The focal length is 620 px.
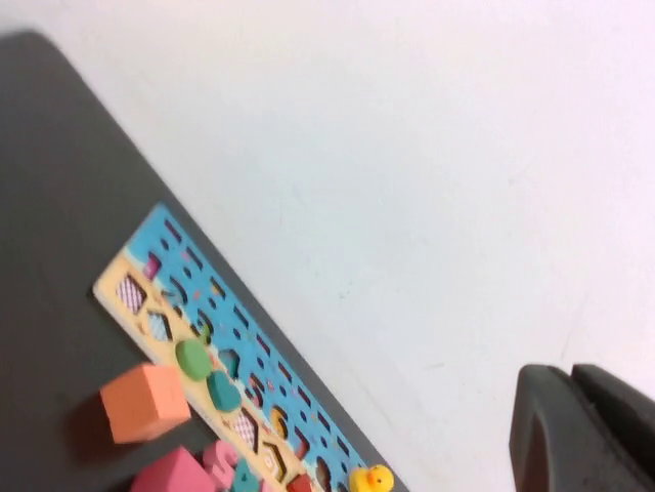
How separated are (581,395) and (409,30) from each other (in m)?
0.55

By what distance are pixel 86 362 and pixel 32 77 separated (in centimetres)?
25.9

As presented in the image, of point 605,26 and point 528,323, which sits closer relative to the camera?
point 605,26

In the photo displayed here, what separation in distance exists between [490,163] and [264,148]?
0.767 ft

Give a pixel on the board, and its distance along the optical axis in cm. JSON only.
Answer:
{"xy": [205, 338], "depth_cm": 54.3}

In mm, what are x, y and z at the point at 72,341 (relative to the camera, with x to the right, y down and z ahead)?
(-162, 56, 393)

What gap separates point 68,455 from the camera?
0.34 metres

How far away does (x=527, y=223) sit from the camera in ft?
2.19

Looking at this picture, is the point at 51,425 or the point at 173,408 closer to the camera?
the point at 51,425

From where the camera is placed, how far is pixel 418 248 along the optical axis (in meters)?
0.69

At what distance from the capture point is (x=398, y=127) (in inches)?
24.86

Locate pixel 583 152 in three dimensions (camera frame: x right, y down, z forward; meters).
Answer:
(0.255, -0.101, 0.632)

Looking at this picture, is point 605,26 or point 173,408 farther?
point 605,26

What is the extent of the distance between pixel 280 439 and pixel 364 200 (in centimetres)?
25.8

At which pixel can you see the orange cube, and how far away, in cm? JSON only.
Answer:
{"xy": [144, 401], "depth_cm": 38.4}

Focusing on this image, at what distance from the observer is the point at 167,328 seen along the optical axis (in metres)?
0.49

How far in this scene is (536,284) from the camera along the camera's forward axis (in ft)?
2.28

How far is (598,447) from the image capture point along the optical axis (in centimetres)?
8.4

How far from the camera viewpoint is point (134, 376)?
39.0 centimetres
